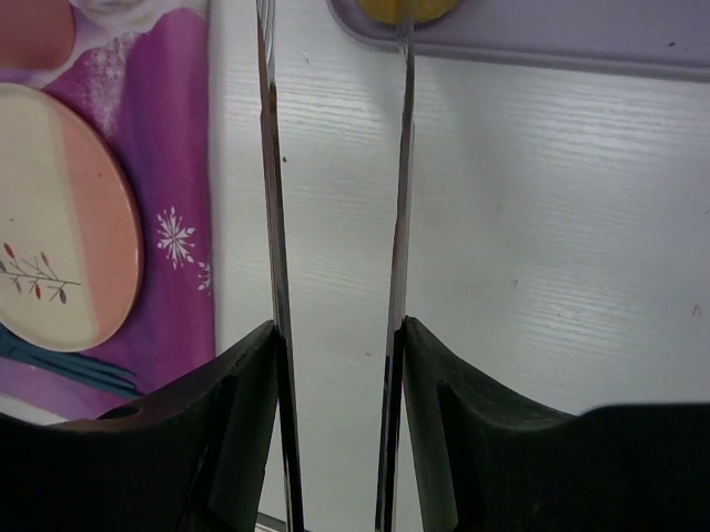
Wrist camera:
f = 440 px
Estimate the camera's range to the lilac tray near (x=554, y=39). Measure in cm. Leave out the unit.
21.1
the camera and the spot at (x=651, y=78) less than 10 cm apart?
no
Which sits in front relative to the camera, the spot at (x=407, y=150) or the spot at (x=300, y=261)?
spot at (x=407, y=150)
